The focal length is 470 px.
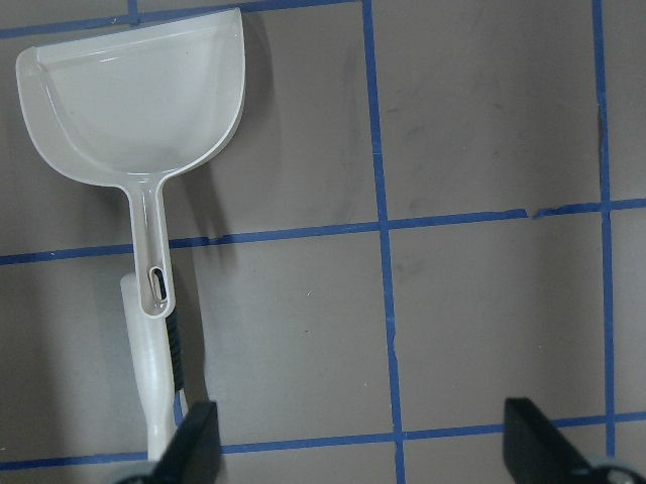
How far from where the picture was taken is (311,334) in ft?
1.685

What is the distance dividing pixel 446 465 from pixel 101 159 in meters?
0.503

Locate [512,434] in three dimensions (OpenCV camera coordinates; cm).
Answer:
(5.6, 5.7, 14.0)

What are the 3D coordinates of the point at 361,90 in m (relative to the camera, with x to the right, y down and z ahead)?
(0.039, -0.160, 0.487)

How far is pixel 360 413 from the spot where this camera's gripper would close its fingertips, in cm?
38.6

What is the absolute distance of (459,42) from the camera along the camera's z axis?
1.576 feet

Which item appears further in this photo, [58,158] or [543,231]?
[543,231]

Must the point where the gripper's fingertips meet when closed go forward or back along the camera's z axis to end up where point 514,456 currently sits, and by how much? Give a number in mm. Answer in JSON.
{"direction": "back", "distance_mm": 21}

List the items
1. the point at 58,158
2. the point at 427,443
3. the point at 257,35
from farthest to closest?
1. the point at 427,443
2. the point at 257,35
3. the point at 58,158

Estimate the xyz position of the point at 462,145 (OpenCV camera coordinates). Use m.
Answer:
(0.145, -0.103, 0.491)

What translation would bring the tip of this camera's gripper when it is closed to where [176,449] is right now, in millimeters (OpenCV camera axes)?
(-49, -6, -44)

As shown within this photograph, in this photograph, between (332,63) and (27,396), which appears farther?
(27,396)

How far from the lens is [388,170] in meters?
0.495

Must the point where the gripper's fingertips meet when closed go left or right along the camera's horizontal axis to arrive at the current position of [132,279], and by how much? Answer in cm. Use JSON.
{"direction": "left", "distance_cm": 19.7}

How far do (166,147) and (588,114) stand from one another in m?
0.443

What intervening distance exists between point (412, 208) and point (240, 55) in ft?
0.769

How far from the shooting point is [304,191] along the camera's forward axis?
498mm

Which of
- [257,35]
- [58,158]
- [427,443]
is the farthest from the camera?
[427,443]

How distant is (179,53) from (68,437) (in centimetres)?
44.1

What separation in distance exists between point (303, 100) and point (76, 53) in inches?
9.43

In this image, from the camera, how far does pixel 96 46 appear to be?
0.482 metres

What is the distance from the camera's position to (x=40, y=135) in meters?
0.450

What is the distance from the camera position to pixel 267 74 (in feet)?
1.596

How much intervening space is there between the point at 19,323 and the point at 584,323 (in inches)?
24.45

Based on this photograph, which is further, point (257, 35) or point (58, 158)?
point (257, 35)

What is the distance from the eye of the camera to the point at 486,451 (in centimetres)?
52.4

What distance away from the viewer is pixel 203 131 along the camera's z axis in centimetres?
48.8
